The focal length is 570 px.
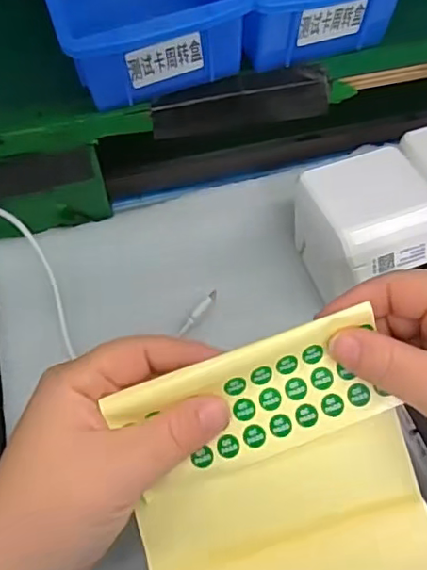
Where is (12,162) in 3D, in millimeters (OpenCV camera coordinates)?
(-112, -69, 316)

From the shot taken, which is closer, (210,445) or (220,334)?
(210,445)

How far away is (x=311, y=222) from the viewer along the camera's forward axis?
348 millimetres

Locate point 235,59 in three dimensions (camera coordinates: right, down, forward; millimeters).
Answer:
(12, -124, 302)

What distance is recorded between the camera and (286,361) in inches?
9.79

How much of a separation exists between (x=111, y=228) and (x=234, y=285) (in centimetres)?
9.3

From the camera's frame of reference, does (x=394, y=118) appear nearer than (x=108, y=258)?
No

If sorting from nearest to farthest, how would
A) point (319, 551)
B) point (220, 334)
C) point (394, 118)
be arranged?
point (319, 551) → point (220, 334) → point (394, 118)

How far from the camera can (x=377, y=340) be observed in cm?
23.6

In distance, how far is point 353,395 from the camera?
0.819 ft

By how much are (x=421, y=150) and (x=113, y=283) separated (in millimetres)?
219

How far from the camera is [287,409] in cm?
25.1

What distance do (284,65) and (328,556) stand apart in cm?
24.7

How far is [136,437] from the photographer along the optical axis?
231mm

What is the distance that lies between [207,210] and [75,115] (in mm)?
125

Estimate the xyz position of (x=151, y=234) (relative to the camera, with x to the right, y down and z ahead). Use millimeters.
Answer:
(-43, -36, 392)

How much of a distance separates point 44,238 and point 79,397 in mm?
171

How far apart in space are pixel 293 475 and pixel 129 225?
0.211 m

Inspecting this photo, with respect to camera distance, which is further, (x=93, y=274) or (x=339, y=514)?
(x=93, y=274)

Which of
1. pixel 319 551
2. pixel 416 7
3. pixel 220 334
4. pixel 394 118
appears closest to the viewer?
pixel 319 551

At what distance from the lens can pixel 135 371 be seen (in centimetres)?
24.5

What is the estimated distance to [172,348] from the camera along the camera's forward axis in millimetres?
250

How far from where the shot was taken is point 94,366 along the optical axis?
0.241m
